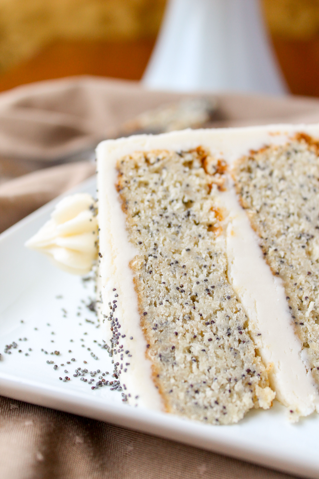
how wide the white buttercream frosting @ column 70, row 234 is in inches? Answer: roughly 1.1 inches
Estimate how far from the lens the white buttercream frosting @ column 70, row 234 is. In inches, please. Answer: roughly 8.8 inches
